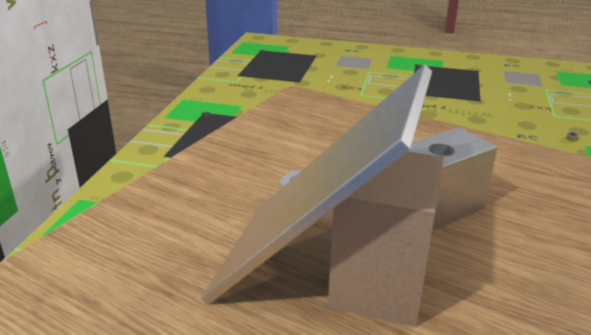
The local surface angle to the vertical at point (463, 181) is 0 deg.
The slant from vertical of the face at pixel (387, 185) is 90 deg.
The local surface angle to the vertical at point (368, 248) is 0 deg.
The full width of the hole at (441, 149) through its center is 0.018 m.
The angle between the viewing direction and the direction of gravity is 60 deg.
